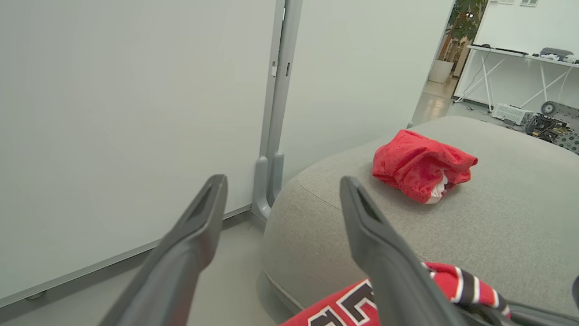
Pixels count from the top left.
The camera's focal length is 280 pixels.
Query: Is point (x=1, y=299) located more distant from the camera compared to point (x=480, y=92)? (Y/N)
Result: N.
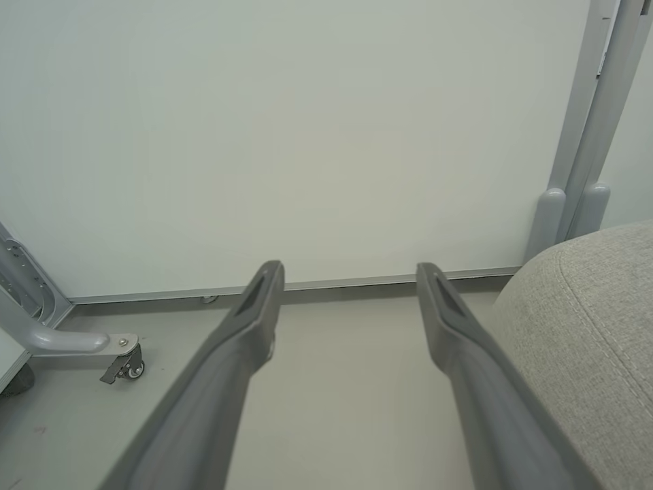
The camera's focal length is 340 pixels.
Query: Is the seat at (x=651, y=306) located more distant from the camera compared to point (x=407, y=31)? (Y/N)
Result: N.
